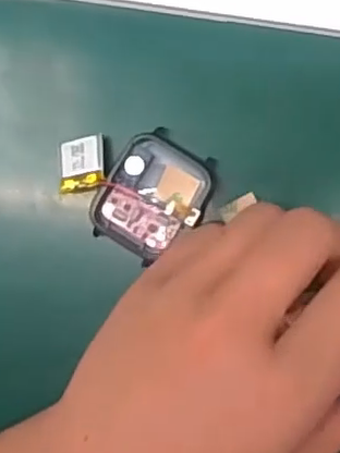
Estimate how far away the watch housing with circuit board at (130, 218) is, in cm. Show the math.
Opposite edges: (185, 149), (123, 247)
Actual size ≈ 4.5 cm
Size in pixels = √((185 − 123)² + (247 − 149)²) = 116 px
Focal length ≈ 650 px
Distance from the camera = focal length × actual size ÷ size in pixels = 650 × 4.5 ÷ 116 = 25.2 cm
